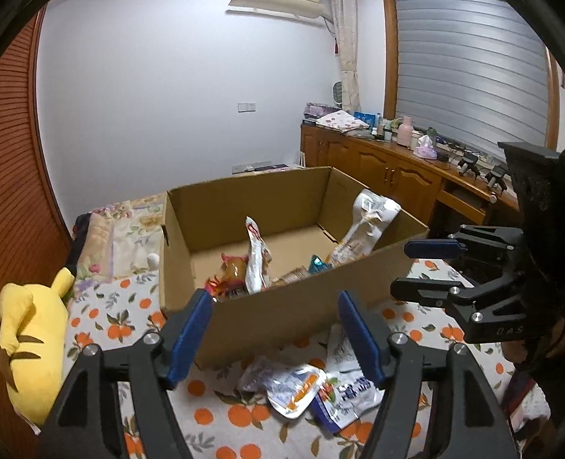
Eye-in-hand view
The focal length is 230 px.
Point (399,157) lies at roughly 1.29 m from the camera.
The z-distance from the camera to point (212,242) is 0.38 m.
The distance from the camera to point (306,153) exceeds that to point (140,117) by 0.81 m.
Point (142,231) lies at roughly 0.89 m from the camera.
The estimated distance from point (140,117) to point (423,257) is 1.99 m.
